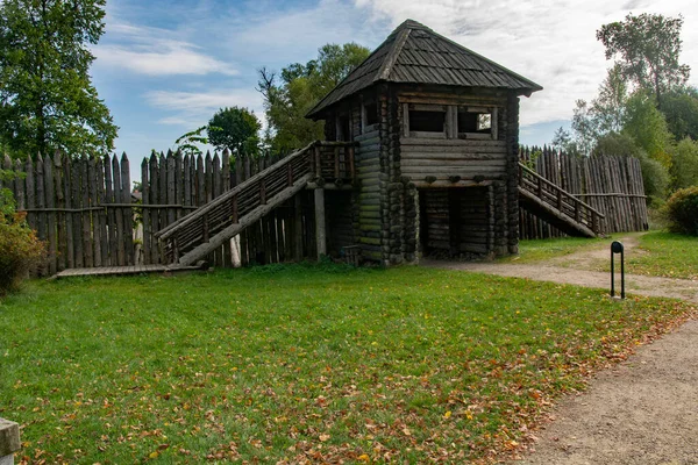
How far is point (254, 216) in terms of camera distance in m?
14.9

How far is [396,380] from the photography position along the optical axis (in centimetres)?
647

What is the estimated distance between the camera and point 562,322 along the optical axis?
8.56m

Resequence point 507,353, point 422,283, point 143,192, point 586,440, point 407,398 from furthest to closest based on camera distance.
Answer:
point 143,192 > point 422,283 > point 507,353 > point 407,398 > point 586,440

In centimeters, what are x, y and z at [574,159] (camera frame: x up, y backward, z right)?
(308, -2297, 952)

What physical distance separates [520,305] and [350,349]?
12.4 ft

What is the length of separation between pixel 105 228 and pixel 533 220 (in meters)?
15.4

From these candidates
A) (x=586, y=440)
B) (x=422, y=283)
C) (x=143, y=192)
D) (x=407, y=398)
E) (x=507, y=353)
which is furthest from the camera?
(x=143, y=192)

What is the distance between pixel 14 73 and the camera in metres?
19.5

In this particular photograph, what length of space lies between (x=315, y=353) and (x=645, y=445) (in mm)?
4086

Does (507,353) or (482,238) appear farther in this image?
(482,238)

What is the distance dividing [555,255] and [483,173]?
323cm

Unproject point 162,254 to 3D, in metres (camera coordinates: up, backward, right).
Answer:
(-0.61, -15.41, -5.30)

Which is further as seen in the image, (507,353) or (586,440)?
(507,353)

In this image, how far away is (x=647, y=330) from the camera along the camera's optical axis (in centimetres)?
805

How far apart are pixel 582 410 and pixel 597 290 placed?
5.77 m

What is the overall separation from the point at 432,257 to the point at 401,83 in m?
6.58

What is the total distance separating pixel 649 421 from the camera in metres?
5.23

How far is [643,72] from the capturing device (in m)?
45.1

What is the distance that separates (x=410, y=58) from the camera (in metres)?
15.8

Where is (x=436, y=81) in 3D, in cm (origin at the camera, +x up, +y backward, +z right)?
(417, -1504, 243)

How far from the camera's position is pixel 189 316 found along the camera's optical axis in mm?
9680

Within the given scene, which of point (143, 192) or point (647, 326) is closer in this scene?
point (647, 326)
